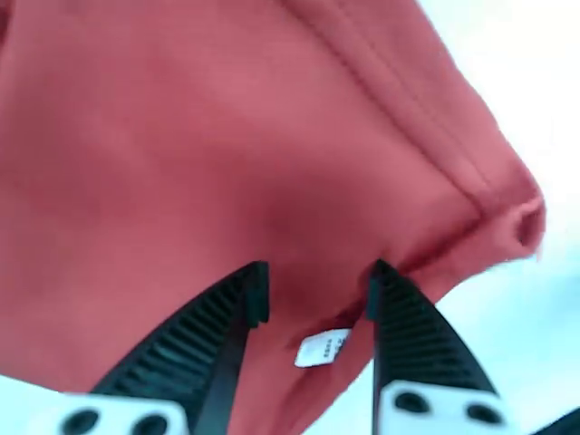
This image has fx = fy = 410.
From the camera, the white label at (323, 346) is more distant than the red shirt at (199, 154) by 3.9 centimeters.
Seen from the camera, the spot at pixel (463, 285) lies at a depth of 16.7 centimeters.
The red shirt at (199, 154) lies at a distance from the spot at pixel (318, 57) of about 4.5 centimeters.
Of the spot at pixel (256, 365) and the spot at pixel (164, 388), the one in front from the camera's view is the spot at pixel (164, 388).
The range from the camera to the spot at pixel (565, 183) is 14.4 centimeters.
